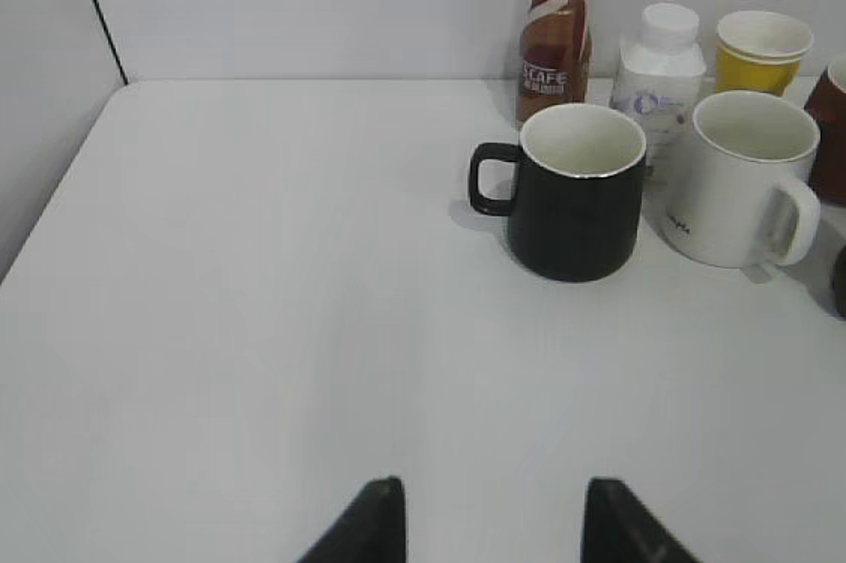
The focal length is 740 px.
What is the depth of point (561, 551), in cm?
36.4
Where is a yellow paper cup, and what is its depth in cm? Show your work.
Location: (761, 50)
Endpoints: (717, 49), (802, 55)
Apparent span = sqrt((802 - 717)^2 + (55 - 49)^2) = 85 px
True span ≈ 6.1 cm
Distance from the camera = focal length * true span / apparent span = 740 * 6.1 / 85 = 53.1 cm
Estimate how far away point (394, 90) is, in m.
0.664
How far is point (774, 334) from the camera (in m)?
0.466
